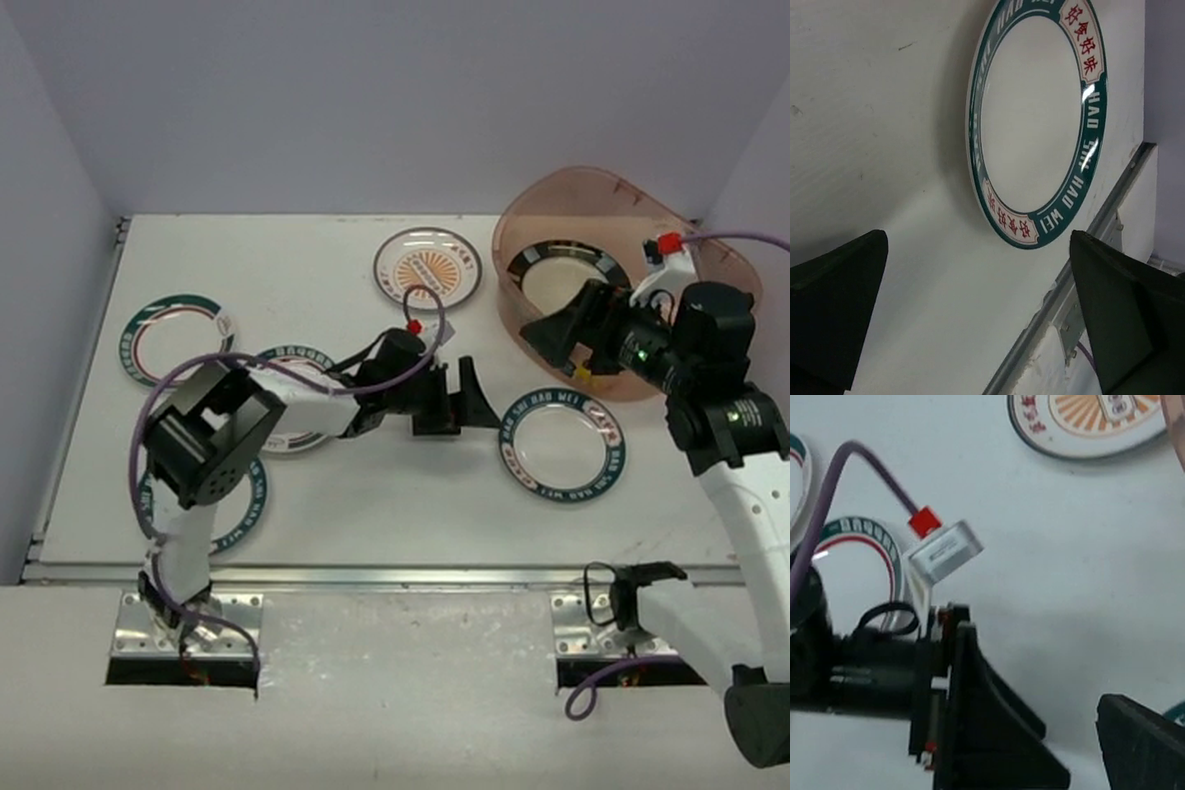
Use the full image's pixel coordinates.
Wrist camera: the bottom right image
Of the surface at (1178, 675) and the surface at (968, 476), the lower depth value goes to the surface at (1178, 675).
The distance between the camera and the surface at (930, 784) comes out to 47.4 cm.
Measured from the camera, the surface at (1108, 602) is 46.1 cm away.
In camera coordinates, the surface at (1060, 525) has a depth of 50.7 cm.
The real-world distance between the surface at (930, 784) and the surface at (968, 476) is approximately 30.9 cm.
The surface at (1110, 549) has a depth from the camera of 47.7 cm.
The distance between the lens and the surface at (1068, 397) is 54.8 cm.
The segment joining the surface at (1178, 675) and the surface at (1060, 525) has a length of 16.9 cm.
